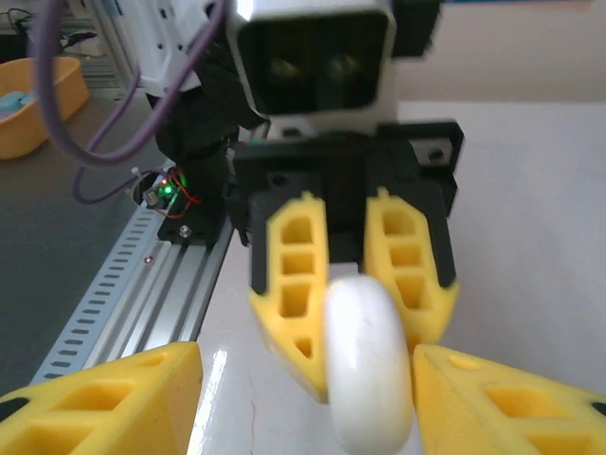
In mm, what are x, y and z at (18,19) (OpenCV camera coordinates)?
(-721, -529, 944)

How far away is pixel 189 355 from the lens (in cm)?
8.5

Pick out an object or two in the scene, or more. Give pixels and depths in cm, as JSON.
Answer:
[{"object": "rail", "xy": [123, 294], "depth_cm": 37.9}, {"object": "orange tub", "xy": [64, 87], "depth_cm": 61.9}]

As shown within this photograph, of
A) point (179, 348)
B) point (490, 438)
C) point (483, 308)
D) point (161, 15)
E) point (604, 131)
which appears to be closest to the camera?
point (490, 438)

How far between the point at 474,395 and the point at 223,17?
0.773 feet

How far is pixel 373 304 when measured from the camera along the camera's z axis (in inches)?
3.67

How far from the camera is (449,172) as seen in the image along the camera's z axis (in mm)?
158

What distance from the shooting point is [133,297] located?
1.235ft

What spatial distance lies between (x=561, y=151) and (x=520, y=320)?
29.9 cm

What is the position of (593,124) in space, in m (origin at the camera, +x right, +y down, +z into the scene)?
(0.432, -0.149, 0.542)

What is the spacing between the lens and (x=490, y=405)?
2.46 inches

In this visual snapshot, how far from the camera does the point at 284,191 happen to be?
134 millimetres

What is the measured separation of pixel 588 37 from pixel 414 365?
0.74 meters

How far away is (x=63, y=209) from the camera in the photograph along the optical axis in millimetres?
480

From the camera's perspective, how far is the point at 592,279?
1.175 feet

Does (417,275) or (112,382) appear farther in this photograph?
(417,275)

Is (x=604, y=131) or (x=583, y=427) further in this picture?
(x=604, y=131)

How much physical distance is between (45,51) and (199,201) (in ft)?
1.12
